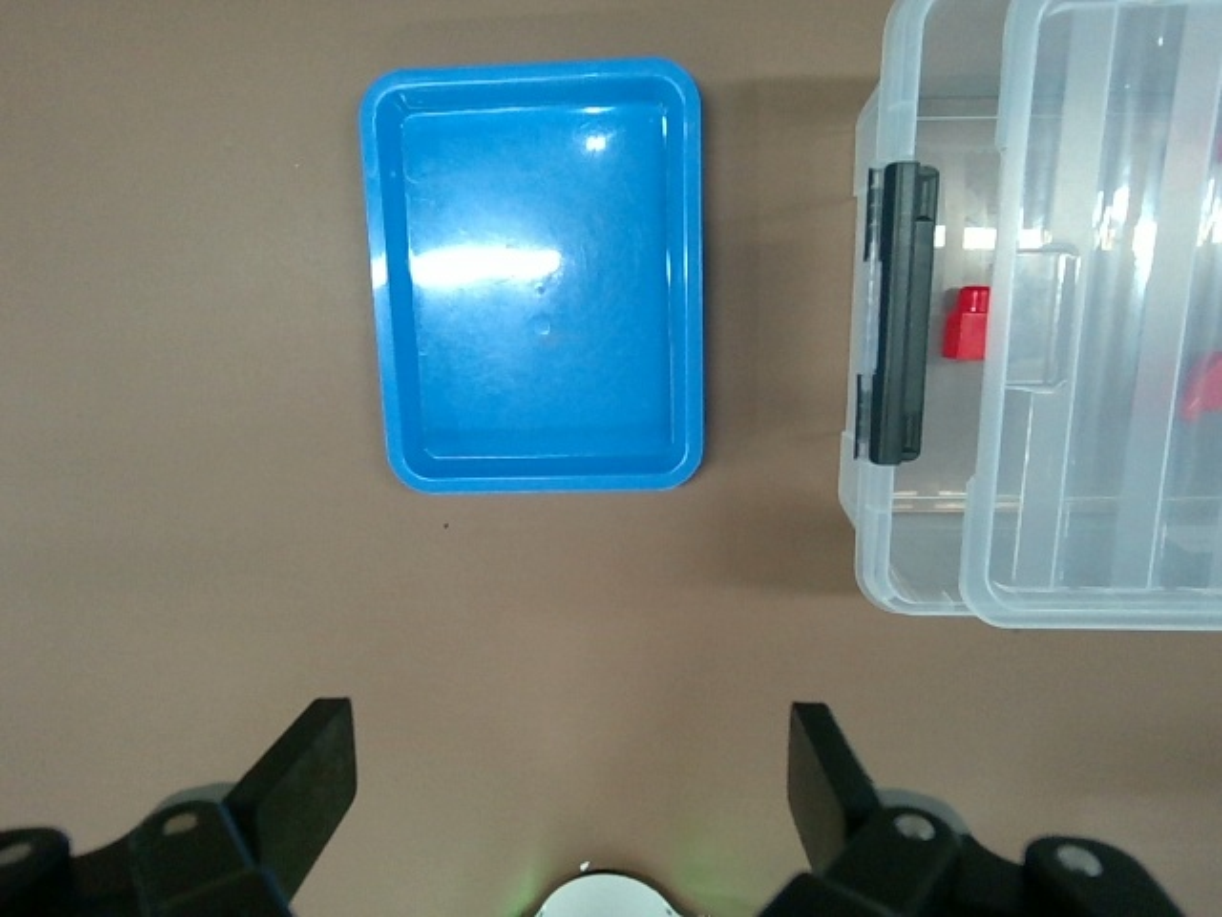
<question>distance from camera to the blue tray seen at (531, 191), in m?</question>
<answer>0.599 meters.</answer>
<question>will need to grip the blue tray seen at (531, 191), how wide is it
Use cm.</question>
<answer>26.1 centimeters.</answer>
